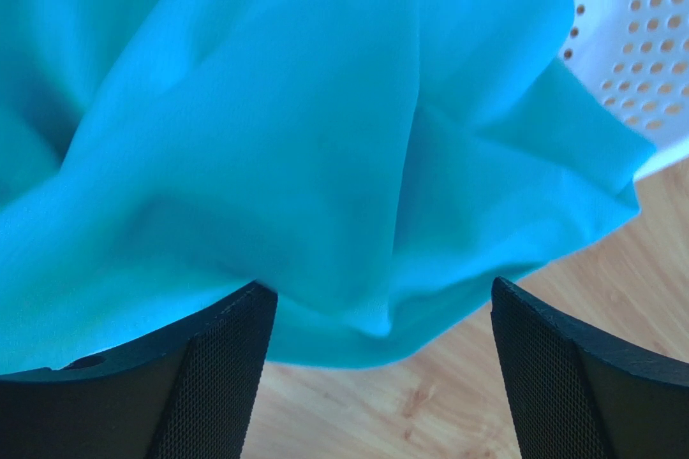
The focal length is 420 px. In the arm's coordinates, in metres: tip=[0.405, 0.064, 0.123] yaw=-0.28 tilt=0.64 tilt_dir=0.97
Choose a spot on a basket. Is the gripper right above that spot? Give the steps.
Basket: at (672, 59)
Going straight down, the gripper lands at: (343, 216)
Offset right in the image: about 0.164 m
Offset up in the image: about 0.089 m
Image right, in the arm's axes = (cos(yaw), sin(yaw)) = (cos(-0.28), sin(-0.28)) = (0.961, -0.276)
Image up, in the arm's axes = (-sin(yaw), cos(yaw)) = (0.276, 0.961)
Move = offset right * image right + offset up * image up = 0.164 * (0.961, -0.276) + 0.089 * (0.276, 0.961) = (0.182, 0.040) m
Target = tip + move = (0.405, 0.064) + (0.182, 0.040) = (0.587, 0.104) m
Length of the move = sqrt(0.182^2 + 0.040^2) = 0.186 m
Lined up (within 0.02 m)? 0.186 >= 0.02, so no
